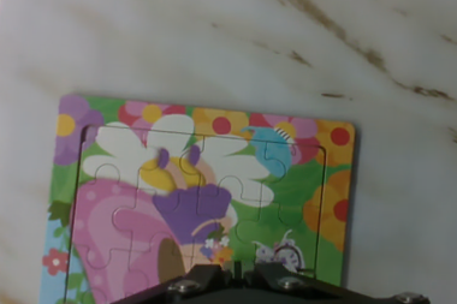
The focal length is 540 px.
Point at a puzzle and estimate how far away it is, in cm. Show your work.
Position in the image: (191, 185)
Edges: (50, 201), (345, 230)
Span in the image = sqrt((345 - 50)^2 + (230 - 201)^2) = 296 px
Actual span: about 14.7 cm
Distance = focal length * actual span / span in the image = 540 * 14.7 / 296 = 26.8 cm
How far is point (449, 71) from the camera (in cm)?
26.7
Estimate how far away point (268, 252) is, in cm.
26.6
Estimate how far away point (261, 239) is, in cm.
26.6
